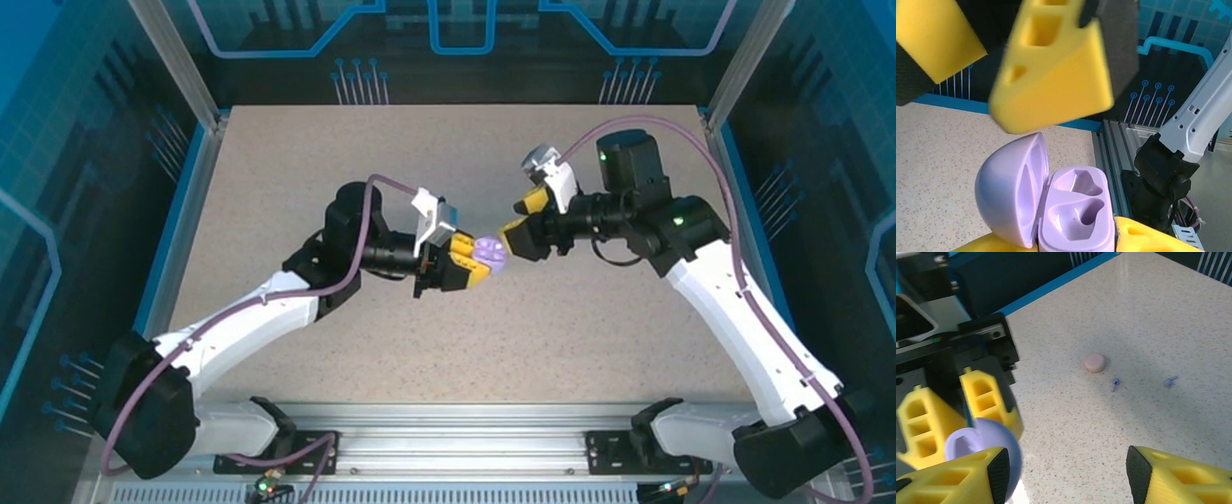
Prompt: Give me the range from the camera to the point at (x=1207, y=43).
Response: 62.9 centimeters

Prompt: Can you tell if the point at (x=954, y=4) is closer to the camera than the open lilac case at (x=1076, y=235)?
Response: no

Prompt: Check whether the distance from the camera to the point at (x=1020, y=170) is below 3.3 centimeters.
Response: no

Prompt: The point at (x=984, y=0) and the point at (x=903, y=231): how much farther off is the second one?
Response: 22.3 centimeters

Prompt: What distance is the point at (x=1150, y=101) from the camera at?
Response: 70.9 centimeters

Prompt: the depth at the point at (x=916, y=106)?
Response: 63.2 centimeters

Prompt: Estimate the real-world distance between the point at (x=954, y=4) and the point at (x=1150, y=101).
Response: 64.8 centimeters

